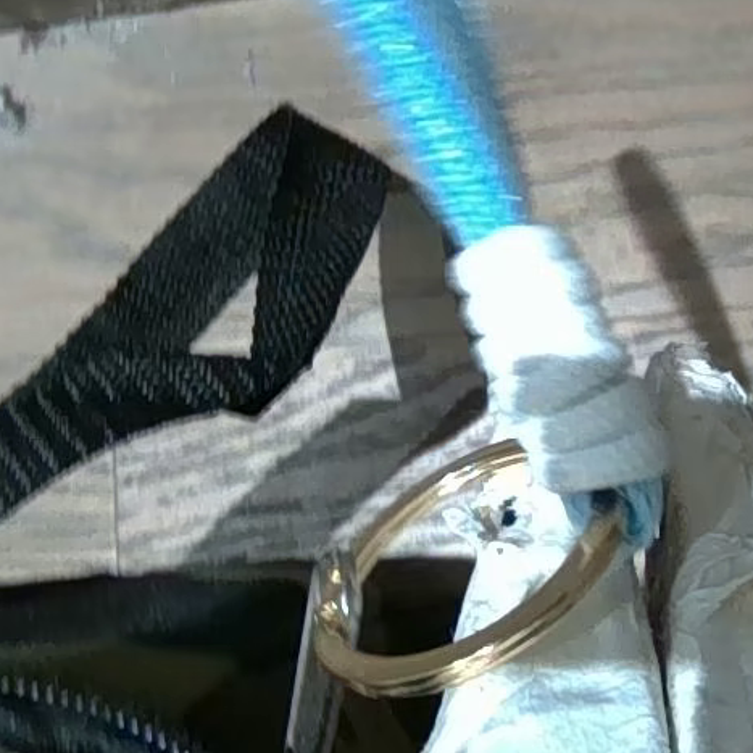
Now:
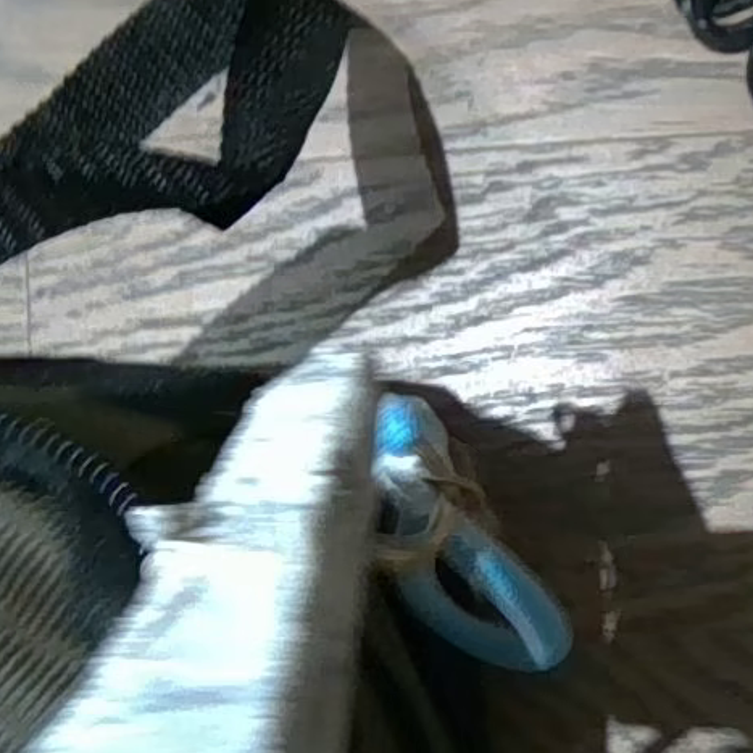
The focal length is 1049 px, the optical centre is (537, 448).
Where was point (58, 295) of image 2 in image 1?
[148, 483]
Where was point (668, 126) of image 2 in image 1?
out of view
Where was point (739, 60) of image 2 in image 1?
out of view
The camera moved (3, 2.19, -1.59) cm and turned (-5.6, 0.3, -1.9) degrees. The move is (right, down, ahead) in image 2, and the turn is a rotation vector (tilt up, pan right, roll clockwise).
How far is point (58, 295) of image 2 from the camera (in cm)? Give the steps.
Match in image 1: (148, 483)
Lens distortion: small
Corrected for the turn = (148, 483) rotated by (5.6, -0.3, 1.9) degrees = (142, 367)
Disparity in x = 142 − 58 = 84 px
Pixels from centre = 142 − 537 = -395 px
Depth = (focal length × move right − pixels from centre × move ahead) ÷ disparity = (1049 × 3 − (-395) × (-1.59)) ÷ 84 = (3147 − 628.05) ÷ 84 = 2518.95 ÷ 84 = 30.0 cm
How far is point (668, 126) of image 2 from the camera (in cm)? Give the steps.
Match in image 1: out of view, so can't triangulate
Estimated depth ≈ 27.3 cm
